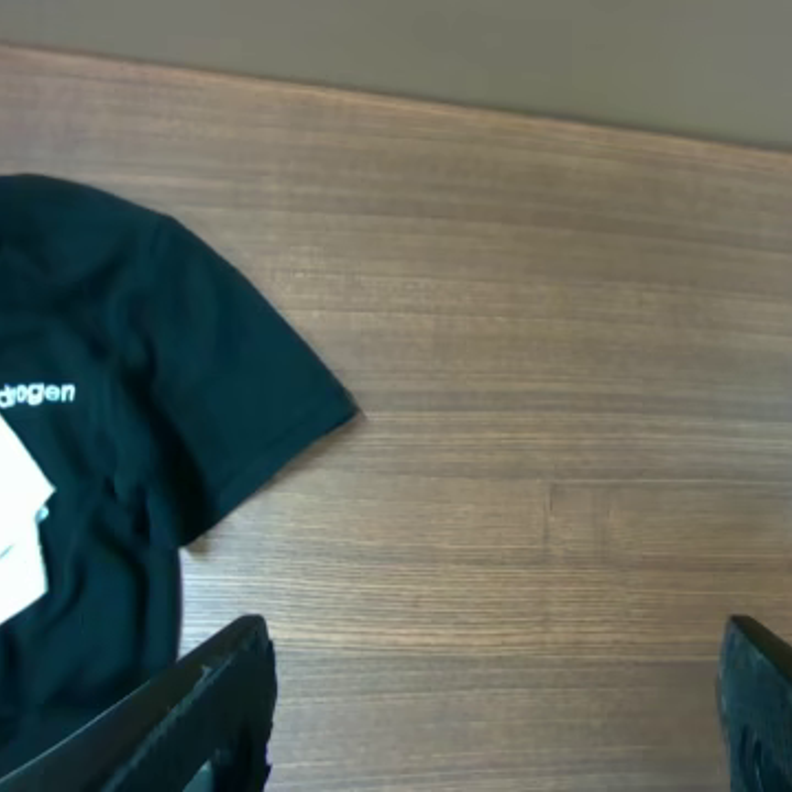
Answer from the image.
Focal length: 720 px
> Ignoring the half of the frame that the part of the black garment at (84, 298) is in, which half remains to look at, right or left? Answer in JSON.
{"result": "right"}
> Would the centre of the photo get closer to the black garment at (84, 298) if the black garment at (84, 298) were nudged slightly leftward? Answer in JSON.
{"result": "no"}
